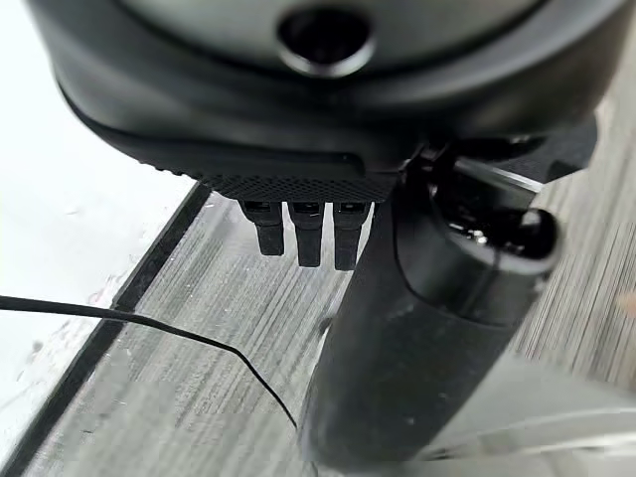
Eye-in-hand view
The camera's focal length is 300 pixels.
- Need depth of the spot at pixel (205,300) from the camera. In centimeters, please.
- 57.0 cm
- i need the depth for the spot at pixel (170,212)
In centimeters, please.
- 58.4 cm
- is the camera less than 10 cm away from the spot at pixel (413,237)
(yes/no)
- Yes
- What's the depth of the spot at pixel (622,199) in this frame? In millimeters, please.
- 605 mm
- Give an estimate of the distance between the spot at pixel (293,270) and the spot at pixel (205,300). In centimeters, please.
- 17.4 cm
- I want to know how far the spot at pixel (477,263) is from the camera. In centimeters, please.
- 5.6 cm
